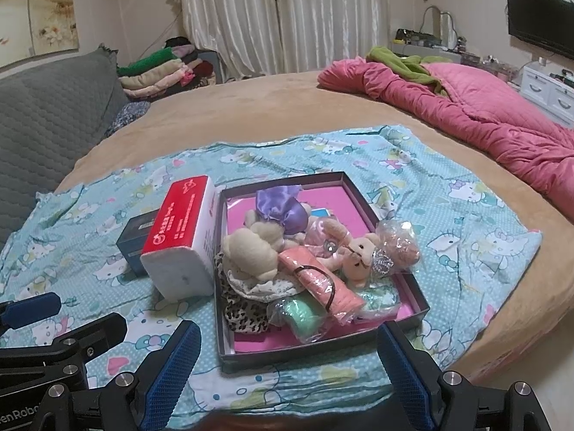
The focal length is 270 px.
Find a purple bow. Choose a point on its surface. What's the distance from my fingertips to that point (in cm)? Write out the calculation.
Where the fingertips would meet: pixel (293, 325), depth ≈ 12.9 cm
Purple bow: pixel (278, 204), depth ≈ 27.2 cm
Forward = object depth − fingertip depth = 27.2 − 12.9 = 14.3 cm
Right of the fingertips ≈ -1.5 cm
Down from the fingertips ≈ -8.5 cm
Straight-line distance = √(forward² + right² + down²) = √(14.3² + (-1.5)² + (-8.5)²) = 16.7 cm
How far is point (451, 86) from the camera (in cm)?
75.5
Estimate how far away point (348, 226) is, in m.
0.40
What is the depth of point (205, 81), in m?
1.69
